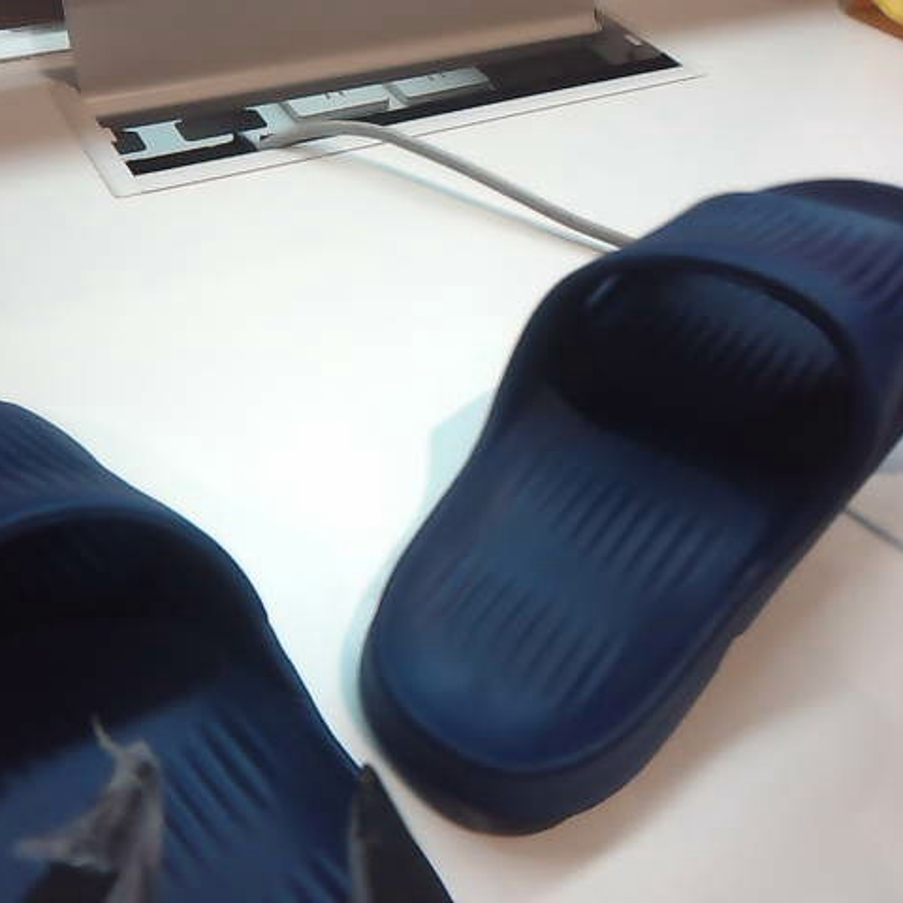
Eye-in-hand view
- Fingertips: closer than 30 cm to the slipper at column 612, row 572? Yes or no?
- Yes.
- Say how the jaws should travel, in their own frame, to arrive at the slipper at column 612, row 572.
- Right by 9.2 cm, down by 8.0 cm, forward by 14.9 cm.
